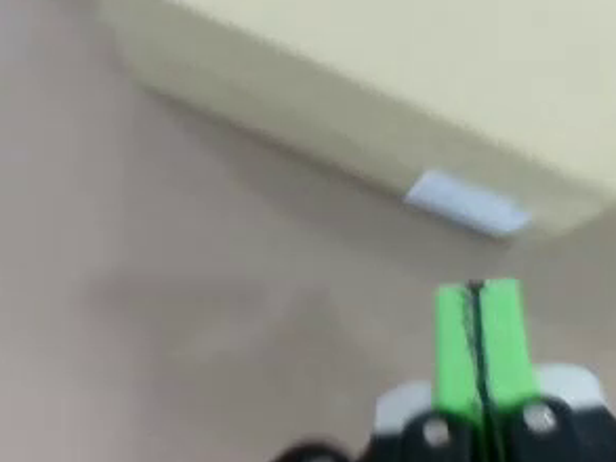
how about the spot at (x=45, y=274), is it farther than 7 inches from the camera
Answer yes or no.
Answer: yes
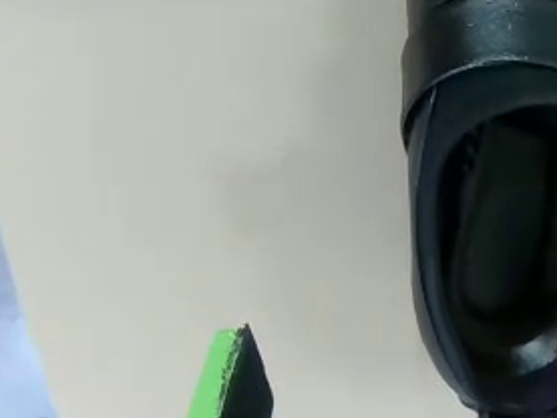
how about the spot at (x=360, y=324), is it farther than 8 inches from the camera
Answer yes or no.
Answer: yes
